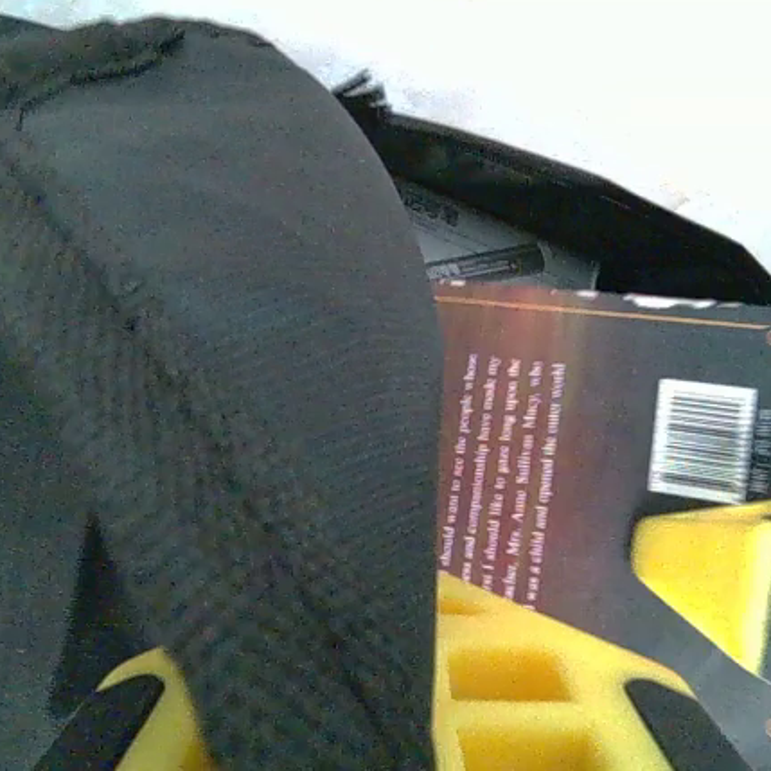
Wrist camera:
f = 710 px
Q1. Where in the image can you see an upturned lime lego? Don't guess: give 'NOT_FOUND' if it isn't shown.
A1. NOT_FOUND

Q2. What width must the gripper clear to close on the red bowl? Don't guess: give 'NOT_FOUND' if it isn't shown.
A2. NOT_FOUND

